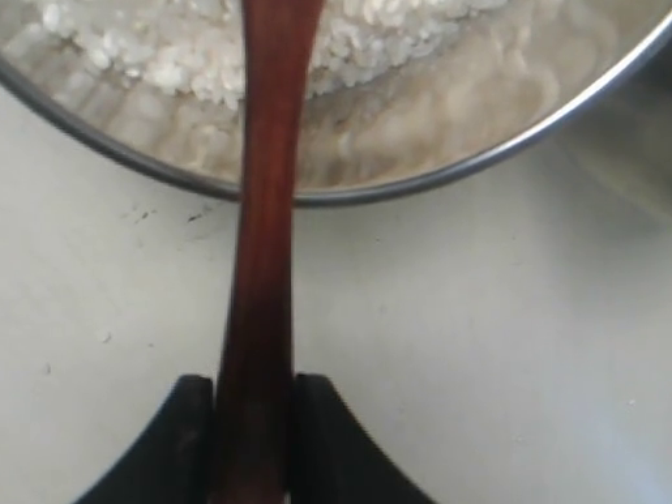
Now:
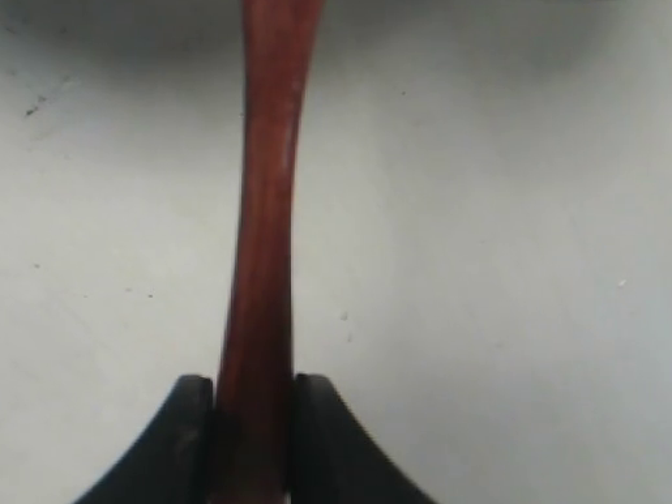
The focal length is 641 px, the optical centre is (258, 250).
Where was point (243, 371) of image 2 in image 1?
moved
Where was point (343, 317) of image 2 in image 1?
[400, 408]
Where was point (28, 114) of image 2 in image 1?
[190, 219]
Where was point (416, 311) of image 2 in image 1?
[462, 407]
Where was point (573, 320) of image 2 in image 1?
[583, 424]
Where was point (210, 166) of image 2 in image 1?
[331, 277]
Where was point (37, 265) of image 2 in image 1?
[151, 345]
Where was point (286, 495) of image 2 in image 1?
on the gripper
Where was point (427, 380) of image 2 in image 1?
[452, 463]
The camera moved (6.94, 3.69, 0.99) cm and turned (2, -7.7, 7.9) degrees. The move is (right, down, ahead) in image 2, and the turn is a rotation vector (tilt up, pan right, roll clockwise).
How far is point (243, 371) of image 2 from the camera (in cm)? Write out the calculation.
Match in image 1: it moved, so can't triangulate
Depth ≈ 10.4 cm
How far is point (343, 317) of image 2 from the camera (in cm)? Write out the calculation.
Match in image 1: (400, 408)
Lens distortion: small
Corrected for the turn = (400, 408) rotated by (-2, 7.7, -7.9) degrees = (519, 411)
Parallax in x = 519 - 343 = 176 px
Pixels from centre = 519 - 258 = 261 px
Depth = (focal length × move right - pixels from centre × move ahead) / parallax = (641 × 6.94 - 261 × 0.99) / 176 = (4448.54 - 258.39) / 176 = 4190.15 / 176 = 23.8 cm
